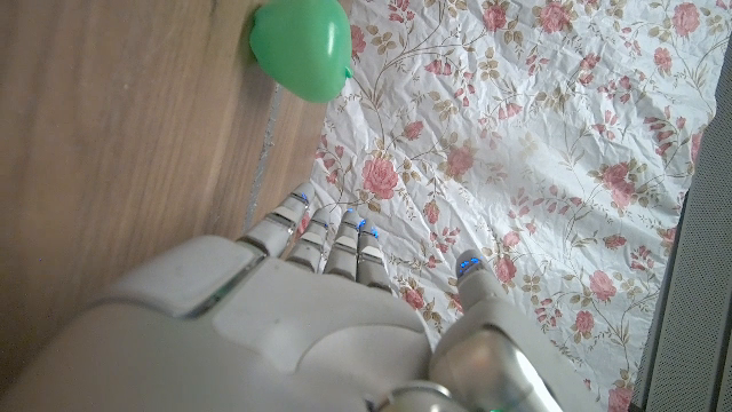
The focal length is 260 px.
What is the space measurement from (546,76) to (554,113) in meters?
0.074

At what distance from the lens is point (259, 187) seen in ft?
0.883

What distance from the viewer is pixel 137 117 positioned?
4.54 inches

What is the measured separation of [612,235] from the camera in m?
0.566

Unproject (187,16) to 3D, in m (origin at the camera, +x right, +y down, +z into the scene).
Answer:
(-0.092, -0.092, 0.129)

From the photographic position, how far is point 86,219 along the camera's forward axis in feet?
0.340

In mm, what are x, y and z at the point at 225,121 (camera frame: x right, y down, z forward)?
(-104, -61, 183)

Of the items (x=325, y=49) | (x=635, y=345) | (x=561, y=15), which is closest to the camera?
(x=325, y=49)

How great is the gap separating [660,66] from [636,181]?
0.226 m

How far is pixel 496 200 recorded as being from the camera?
0.553 m

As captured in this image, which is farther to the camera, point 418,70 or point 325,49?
point 418,70

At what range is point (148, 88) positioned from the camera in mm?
117

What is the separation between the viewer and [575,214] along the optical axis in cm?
55.8

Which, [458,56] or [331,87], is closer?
[331,87]

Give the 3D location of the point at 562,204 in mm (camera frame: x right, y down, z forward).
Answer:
(415, -21, 554)

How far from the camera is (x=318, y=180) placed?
0.524 metres

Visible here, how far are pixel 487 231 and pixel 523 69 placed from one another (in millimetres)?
322

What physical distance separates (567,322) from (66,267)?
74.6 cm

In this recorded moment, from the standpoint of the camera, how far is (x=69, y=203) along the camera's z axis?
0.096 metres

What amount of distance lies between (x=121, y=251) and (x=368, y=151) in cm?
44.7

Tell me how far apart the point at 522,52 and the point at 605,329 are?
0.586 meters

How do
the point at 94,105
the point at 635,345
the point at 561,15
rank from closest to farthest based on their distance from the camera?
the point at 94,105 → the point at 561,15 → the point at 635,345
